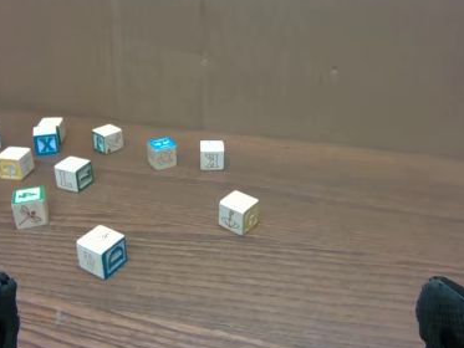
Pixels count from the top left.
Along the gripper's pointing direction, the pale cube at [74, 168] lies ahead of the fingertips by 34.2 centimetres.
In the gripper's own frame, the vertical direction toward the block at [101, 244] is down.
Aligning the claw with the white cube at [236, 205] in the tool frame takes 0.9 centimetres to the right and 14.9 centimetres down.
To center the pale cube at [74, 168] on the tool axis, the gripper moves 17.9 centimetres to the left and 14.3 centimetres down.
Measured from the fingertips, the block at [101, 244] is 27.7 centimetres away.
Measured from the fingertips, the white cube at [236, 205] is 31.2 centimetres away.
